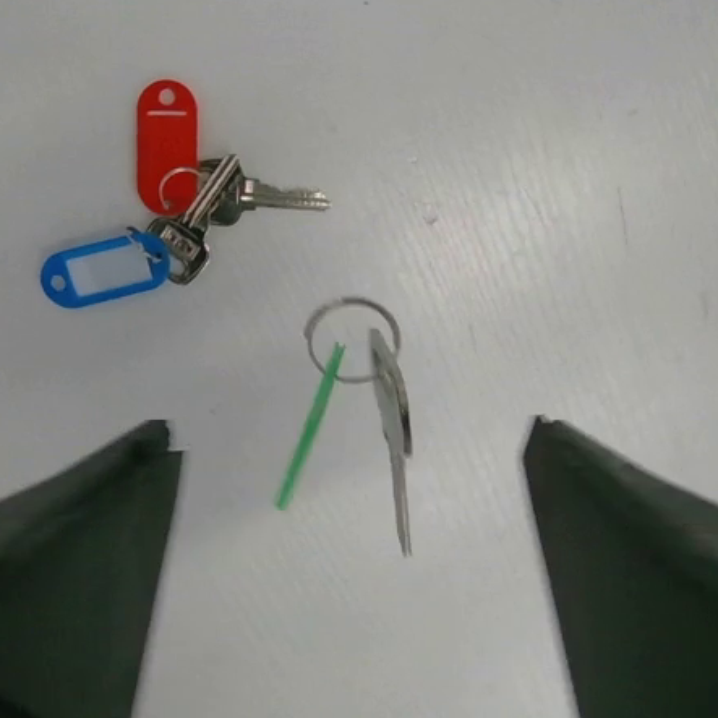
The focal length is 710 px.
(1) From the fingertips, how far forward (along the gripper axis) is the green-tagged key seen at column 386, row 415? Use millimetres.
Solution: 82
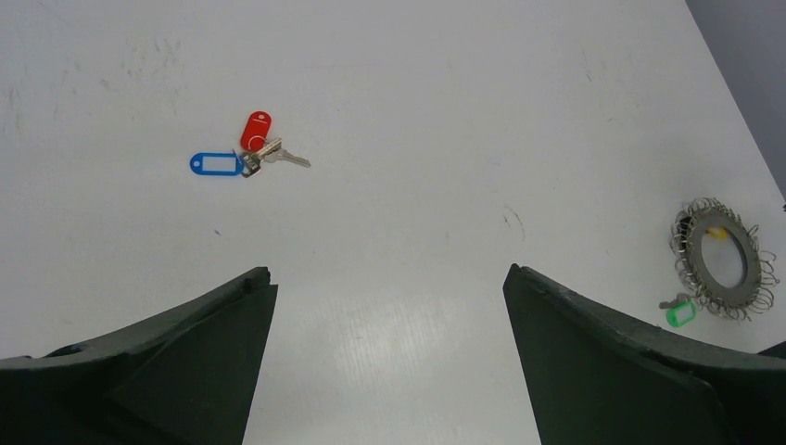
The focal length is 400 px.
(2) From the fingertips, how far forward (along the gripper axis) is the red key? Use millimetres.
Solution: 246
